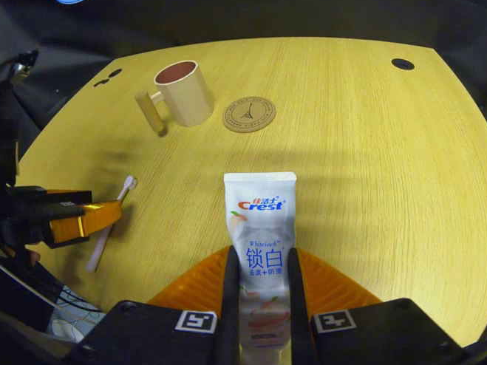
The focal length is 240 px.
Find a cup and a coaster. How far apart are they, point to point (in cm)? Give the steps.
Cup: pixel (183, 91), depth ≈ 35.6 cm
Coaster: pixel (249, 114), depth ≈ 40.6 cm
Gap in the image plane ≈ 11.0 cm
Depth gap = 40.6 − 35.6 = 5.0 cm
Total distance = √(gap in the image plane² + depth gap²) = √(11.0² + 5.0²) = 12.1 cm
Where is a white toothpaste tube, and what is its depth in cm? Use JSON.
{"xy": [260, 231], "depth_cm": 13.2}
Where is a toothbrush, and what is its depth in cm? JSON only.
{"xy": [97, 252], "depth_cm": 25.7}
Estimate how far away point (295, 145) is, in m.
0.348
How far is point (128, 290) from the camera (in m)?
0.223
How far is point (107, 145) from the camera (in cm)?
42.3
